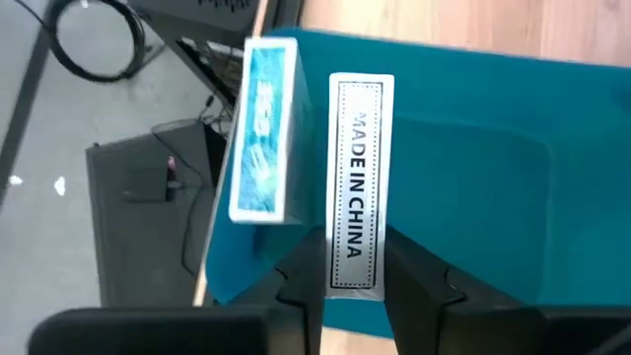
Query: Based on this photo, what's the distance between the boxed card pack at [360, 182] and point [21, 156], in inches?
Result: Looks like 59.5in.
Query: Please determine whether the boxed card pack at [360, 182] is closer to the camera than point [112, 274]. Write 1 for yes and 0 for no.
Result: 1
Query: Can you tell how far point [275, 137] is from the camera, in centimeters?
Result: Its depth is about 11.0cm.
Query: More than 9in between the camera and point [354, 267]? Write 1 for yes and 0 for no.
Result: 0
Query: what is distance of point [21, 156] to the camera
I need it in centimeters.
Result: It's 114.2cm away.
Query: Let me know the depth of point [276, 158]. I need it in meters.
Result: About 0.109m.
